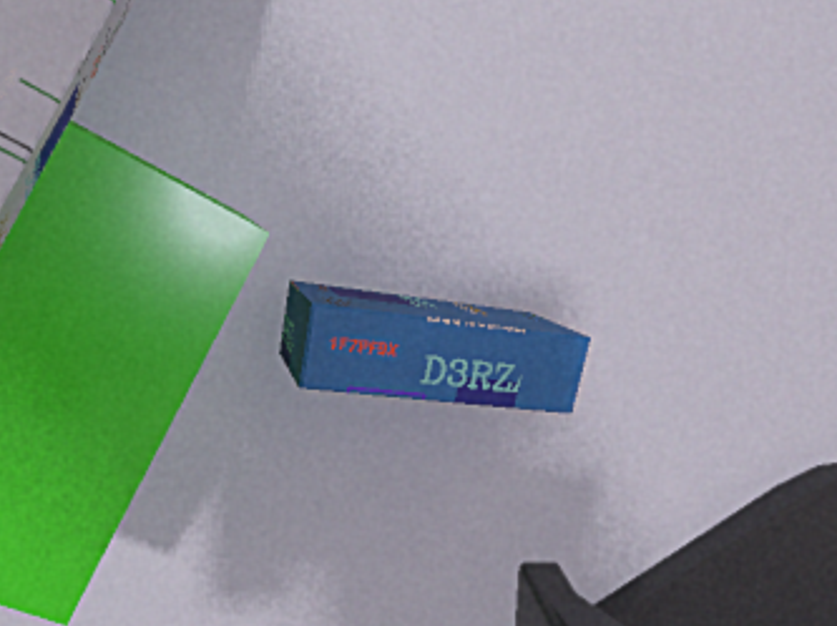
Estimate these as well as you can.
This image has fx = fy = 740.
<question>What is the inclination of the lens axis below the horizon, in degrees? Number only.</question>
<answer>69</answer>
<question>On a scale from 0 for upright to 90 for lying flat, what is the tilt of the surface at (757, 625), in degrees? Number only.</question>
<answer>90</answer>
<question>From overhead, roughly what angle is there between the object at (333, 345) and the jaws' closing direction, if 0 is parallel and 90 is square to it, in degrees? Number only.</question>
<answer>9</answer>
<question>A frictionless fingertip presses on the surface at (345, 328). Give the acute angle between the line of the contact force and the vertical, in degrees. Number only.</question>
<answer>0</answer>
